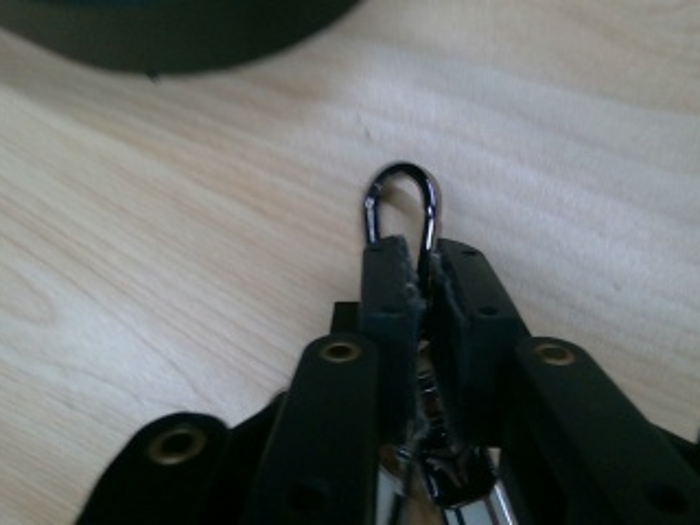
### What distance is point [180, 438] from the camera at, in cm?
6.0 centimetres

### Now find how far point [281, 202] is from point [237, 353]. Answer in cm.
4.0 centimetres

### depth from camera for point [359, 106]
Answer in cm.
12.5 centimetres

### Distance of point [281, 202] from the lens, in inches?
4.9 inches

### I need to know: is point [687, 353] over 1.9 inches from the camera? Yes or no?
yes

